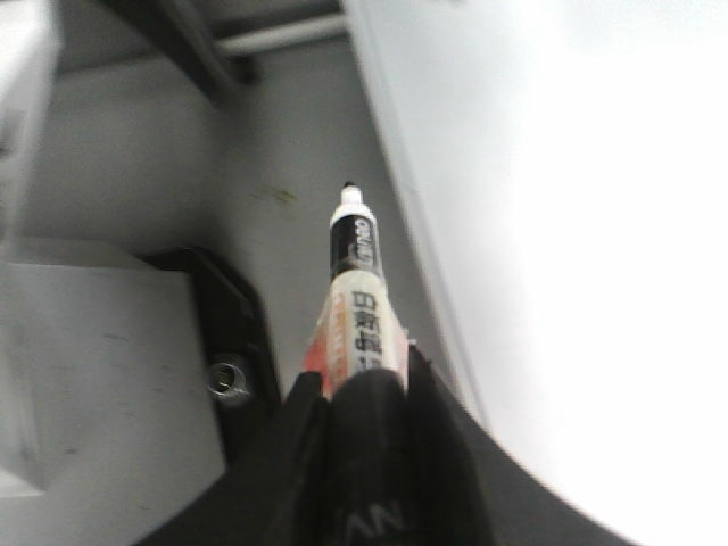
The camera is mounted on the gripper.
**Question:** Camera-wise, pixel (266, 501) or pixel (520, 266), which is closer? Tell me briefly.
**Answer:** Should be pixel (266, 501).

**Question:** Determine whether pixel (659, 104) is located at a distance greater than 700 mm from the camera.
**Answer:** nope

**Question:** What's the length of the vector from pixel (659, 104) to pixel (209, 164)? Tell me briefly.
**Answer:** About 988 mm, straight-line.

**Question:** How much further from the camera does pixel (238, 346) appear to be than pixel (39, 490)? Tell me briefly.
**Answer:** 460 mm behind.

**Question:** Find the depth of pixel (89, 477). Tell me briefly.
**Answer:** About 566 mm from the camera.

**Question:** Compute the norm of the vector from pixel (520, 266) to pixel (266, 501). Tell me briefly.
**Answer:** 326 mm or so.

